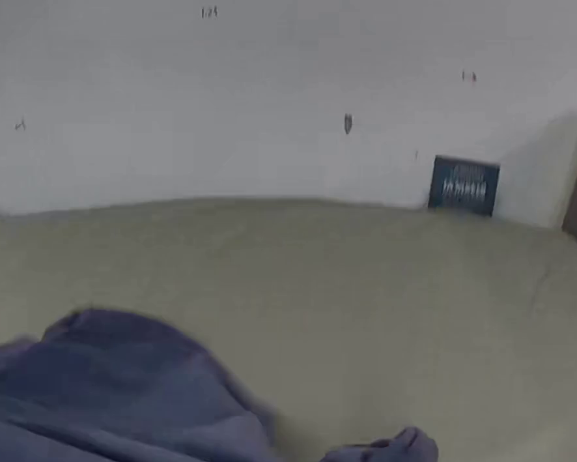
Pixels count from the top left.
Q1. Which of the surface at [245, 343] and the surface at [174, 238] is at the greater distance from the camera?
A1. surface at [174, 238]

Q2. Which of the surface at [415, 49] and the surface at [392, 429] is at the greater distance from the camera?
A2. surface at [415, 49]

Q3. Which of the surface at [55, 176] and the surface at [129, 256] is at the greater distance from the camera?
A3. surface at [55, 176]

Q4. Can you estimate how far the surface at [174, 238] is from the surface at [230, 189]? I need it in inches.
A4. 11.8

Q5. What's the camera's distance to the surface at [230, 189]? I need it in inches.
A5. 38.9

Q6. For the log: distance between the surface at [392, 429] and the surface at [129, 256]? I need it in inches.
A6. 22.0

